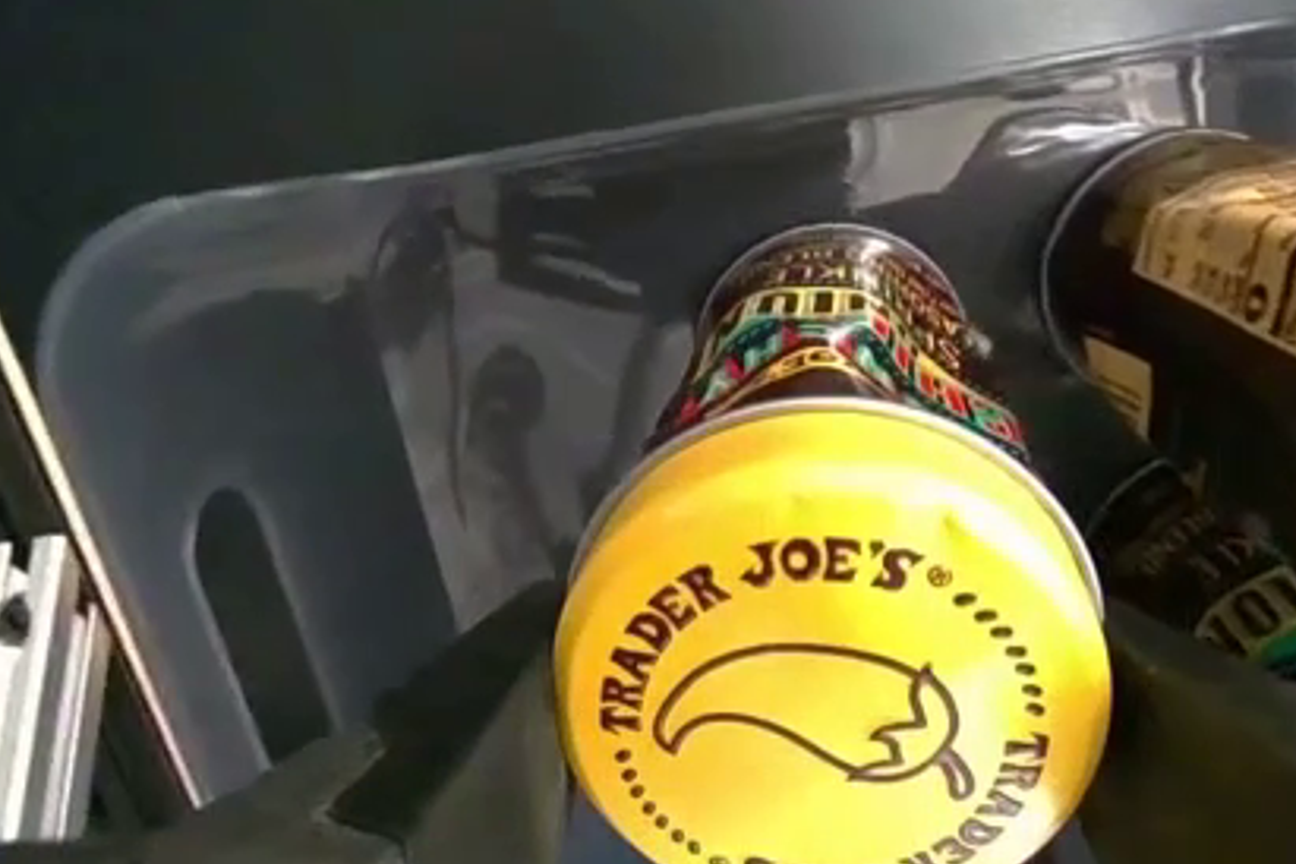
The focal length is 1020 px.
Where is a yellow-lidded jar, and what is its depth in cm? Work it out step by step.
Pixel: (824, 654)
Opposite edges: (556, 659), (1108, 659)
Size in the image = 1108 − 556 = 552 px
Real size ≈ 4.6 cm
Depth = focal length × real size / size in the image = 1020 × 4.6 / 552 = 8.5 cm
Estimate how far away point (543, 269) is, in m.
0.192
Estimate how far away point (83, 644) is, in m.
0.215
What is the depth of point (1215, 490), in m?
0.135
